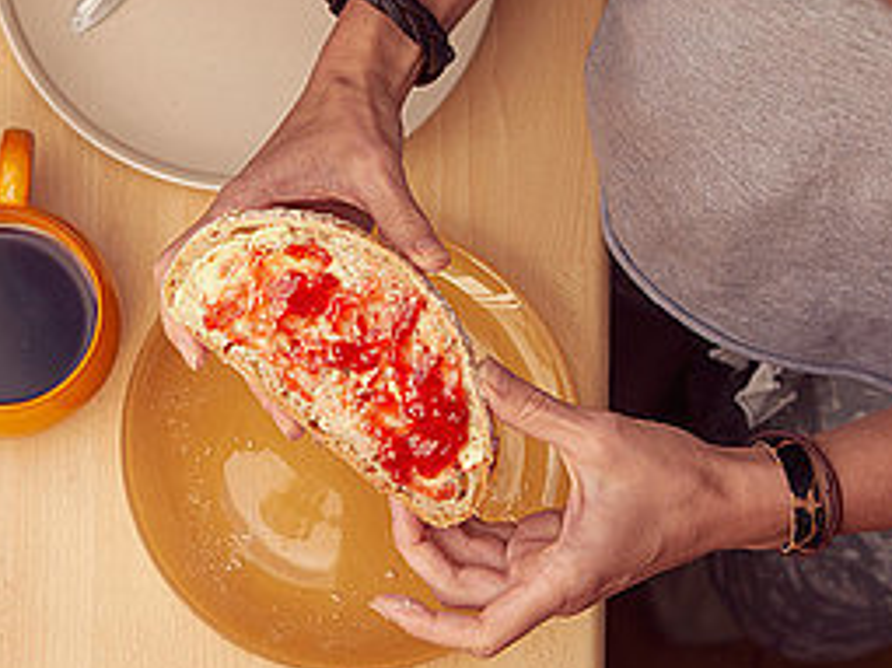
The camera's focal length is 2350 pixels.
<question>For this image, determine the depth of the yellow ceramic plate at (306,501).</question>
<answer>I'd estimate 1024 millimetres.</answer>
